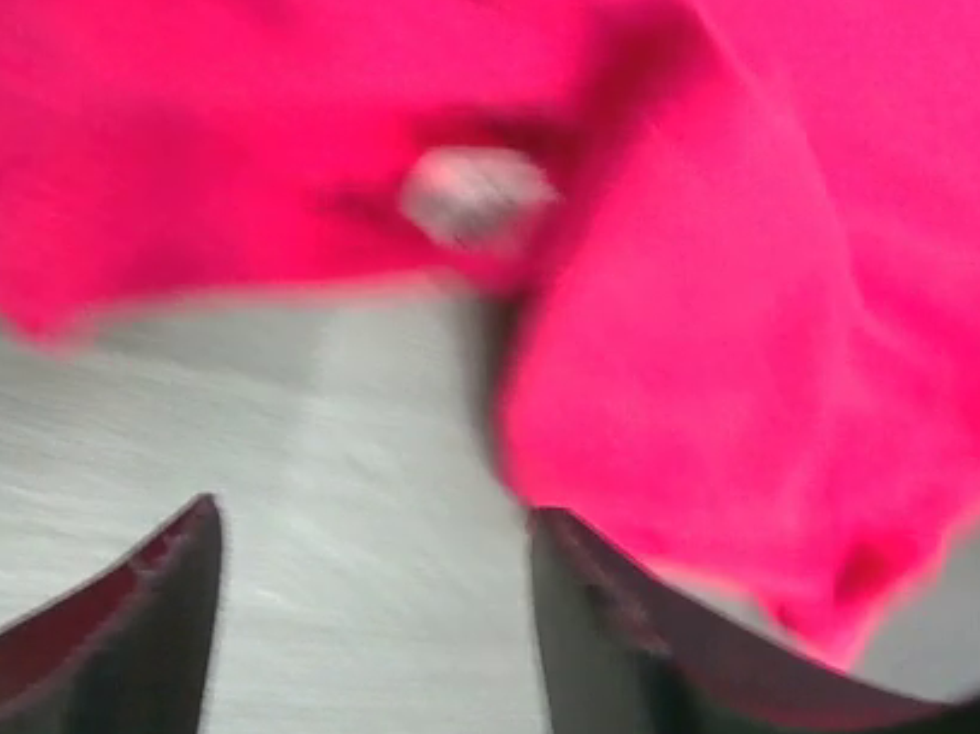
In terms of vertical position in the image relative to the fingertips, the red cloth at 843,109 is further up.
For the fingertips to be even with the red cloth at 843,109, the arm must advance 14.9cm.
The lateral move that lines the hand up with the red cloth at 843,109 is 12.7cm to the right.
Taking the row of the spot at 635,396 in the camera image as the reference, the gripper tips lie below it.
